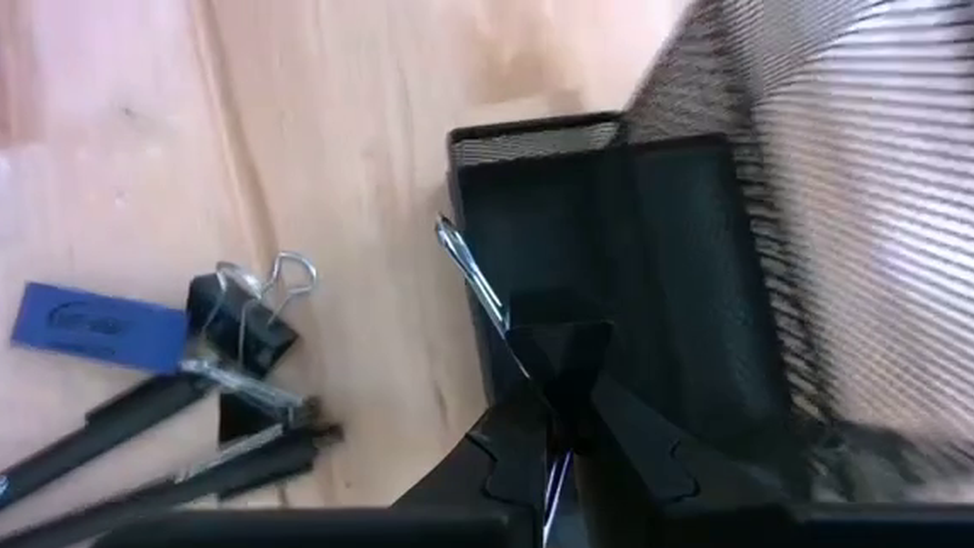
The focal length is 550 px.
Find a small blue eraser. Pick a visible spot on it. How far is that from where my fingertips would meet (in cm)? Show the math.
Where the fingertips would meet: at (571, 397), depth ≈ 10.9 cm
Small blue eraser: at (124, 331), depth ≈ 16.6 cm
Ahead = object depth − fingertip depth = 16.6 − 10.9 = 5.7 cm
Right of the fingertips ≈ -13.0 cm
Down from the fingertips ≈ -1.0 cm
Straight-line distance = √(ahead² + right² + down²) = √(5.7² + (-13.0)² + (-1.0)²) = 14.2 cm
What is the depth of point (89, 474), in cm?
16.7
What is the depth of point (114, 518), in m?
0.163
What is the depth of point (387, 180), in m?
0.186
